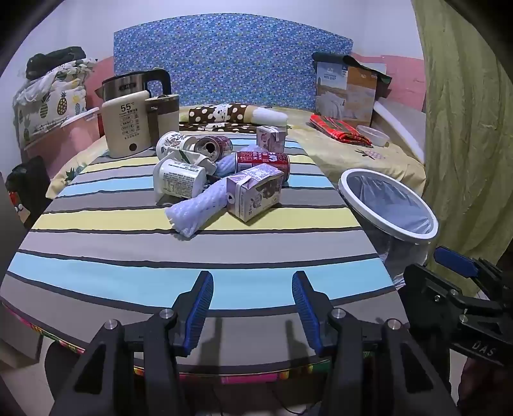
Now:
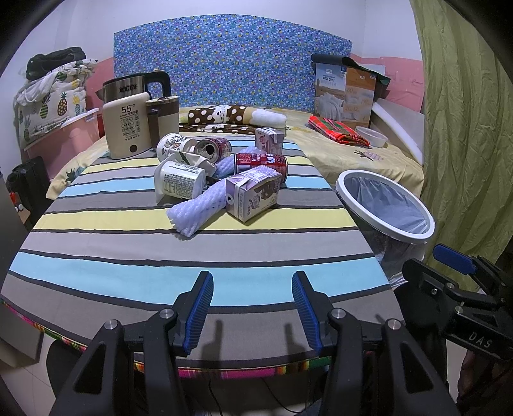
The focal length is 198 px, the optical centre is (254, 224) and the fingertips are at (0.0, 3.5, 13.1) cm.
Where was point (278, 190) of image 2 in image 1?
[280, 189]
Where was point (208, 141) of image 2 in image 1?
[208, 139]
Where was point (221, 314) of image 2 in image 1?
[221, 317]
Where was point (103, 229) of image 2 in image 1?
[101, 229]
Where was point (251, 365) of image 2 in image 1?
[253, 371]
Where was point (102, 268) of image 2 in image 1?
[100, 268]
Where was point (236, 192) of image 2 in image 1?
[237, 191]
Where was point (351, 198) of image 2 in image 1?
[354, 197]
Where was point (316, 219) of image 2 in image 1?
[319, 219]
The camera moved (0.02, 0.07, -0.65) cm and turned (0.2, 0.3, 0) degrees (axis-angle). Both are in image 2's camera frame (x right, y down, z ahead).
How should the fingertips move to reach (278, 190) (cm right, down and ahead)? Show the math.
In image 1: (280, 189)
Lens distortion: small
Corrected for the turn = (280, 189) rotated by (-0.2, -0.3, 0) degrees = (279, 190)
Parallax in x = 279 - 278 = 1 px, too small to triangulate
Depth by eye ≈ 27.4 cm
Right of the camera = (x - centre x) × depth / focal length = (278 - 254) × 27.4 / 198 = 3.3 cm
Down from the camera = (y - centre y) × depth / focal length = (190 - 224) × 27.4 / 198 = -4.7 cm
Offset = (right, down, depth) - fingertips = (3.3, -4.7, 27.4) - (0.0, 3.5, 13.1) = (3.3, -8.2, 14.3) cm
Between the fingers? no
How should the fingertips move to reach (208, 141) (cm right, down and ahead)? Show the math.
In image 1: (208, 139)
Lens distortion: small
Corrected for the turn = (208, 139) rotated by (-0.2, -0.3, 0) degrees = (207, 140)
Parallax in x = 207 - 208 = -1 px, too small to triangulate
Depth by eye ≈ 31.0 cm
Right of the camera ≈ -7.8 cm
Down from the camera ≈ -14.1 cm
Offset = (right, down, depth) - fingertips = (-7.8, -14.1, 31.0) - (0.0, 3.5, 13.1) = (-7.8, -17.6, 17.9) cm
Between the fingers? no
